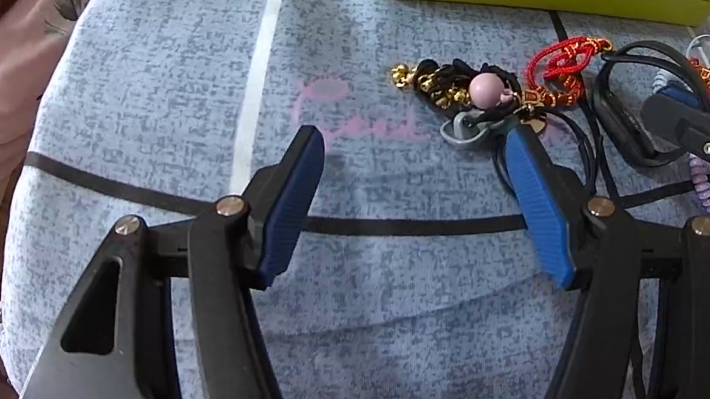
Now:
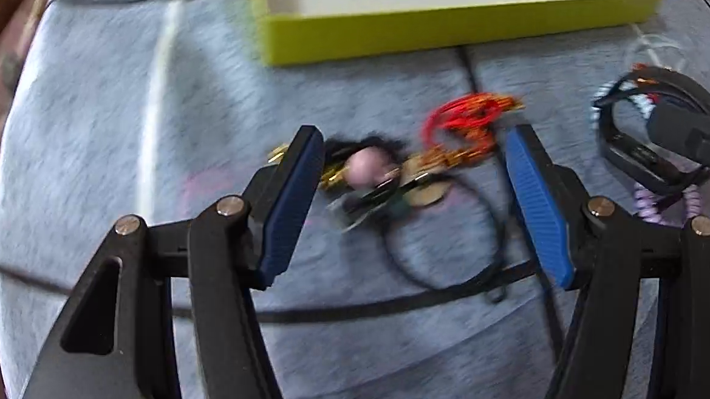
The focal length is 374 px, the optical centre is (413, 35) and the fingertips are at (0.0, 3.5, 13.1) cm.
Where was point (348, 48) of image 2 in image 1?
out of view
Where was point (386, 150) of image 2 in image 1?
[502, 78]
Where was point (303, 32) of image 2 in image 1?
out of view
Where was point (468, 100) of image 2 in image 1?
[567, 47]
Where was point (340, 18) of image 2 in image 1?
out of view
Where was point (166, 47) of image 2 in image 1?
out of view
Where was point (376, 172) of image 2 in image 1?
[497, 93]
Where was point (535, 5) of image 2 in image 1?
out of view
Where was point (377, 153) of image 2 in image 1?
[497, 78]
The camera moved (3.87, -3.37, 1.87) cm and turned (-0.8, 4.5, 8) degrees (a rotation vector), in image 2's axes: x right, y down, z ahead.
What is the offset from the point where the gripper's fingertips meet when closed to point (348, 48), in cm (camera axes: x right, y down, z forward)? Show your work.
In image 1: out of view, so can't triangulate
Depth by eye ≈ 17.1 cm
Right of the camera = (x − centre x) × depth ÷ focal length = (348 − 413) × 17.1 ÷ 374 = -3.0 cm
Down from the camera = (y − centre y) × depth ÷ focal length = (48 − 35) × 17.1 ÷ 374 = 0.6 cm
From the fingertips = (right, down, depth) − fingertips = (-3.0, 0.6, 17.1) − (0.0, 3.5, 13.1) = (-3.0, -2.9, 4.0) cm
Between the fingers? no
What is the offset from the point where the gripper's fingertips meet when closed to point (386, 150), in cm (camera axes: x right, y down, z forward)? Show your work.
In image 1: (502, 78)
Lens distortion: small
Without the rotation = (502, 78) rotated by (0.8, -4.5, -8) degrees = (476, 62)
Shift in x = 476 − 386 = 90 px
Pixels from centre = 476 − 413 = 63 px
Depth = (focal length × move right − pixels from centre × move ahead) ÷ shift = (374 × 3.87 − 63 × 1.87) ÷ 90 = (1447.38 − 117.81) ÷ 90 = 1329.57 ÷ 90 = 14.8 cm
Right of the camera ≈ -1.1 cm
Down from the camera ≈ 4.7 cm
From the fingertips = (right, down, depth) − fingertips = (-1.1, 4.7, 14.8) − (0.0, 3.5, 13.1) = (-1.1, 1.2, 1.7) cm
Between the fingers? maybe
